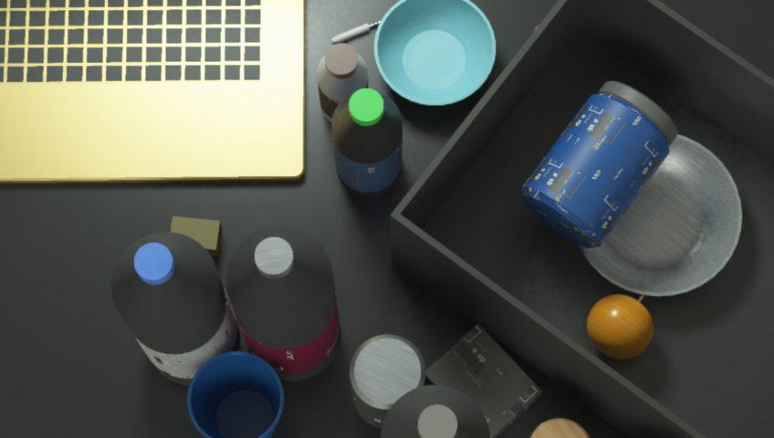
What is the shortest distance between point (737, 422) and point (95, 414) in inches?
23.37

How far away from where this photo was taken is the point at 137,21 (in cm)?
185.9

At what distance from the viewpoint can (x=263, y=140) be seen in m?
1.829

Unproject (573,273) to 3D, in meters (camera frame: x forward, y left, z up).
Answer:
(1.804, -0.176, -0.051)

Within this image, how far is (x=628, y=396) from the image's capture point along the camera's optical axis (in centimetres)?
163.0

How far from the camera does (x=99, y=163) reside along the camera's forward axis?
71.78 inches

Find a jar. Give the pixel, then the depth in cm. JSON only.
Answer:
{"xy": [600, 164], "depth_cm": 170.1}

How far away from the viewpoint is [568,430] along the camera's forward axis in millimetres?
1670

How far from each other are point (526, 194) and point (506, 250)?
0.099 m

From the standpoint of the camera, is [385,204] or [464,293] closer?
[464,293]

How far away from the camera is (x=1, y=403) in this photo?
1.777 m

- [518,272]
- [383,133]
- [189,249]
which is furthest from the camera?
[518,272]

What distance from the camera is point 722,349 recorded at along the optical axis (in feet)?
5.855

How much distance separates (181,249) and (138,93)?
0.342 metres

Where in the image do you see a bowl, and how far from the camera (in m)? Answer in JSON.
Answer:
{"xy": [674, 226], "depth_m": 1.811}

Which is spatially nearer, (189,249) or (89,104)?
(189,249)

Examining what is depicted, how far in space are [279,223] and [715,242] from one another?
1.346 ft

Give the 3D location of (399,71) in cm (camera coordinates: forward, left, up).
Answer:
(185.0, -1.2, 14.2)

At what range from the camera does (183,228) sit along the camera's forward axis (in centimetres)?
178.8
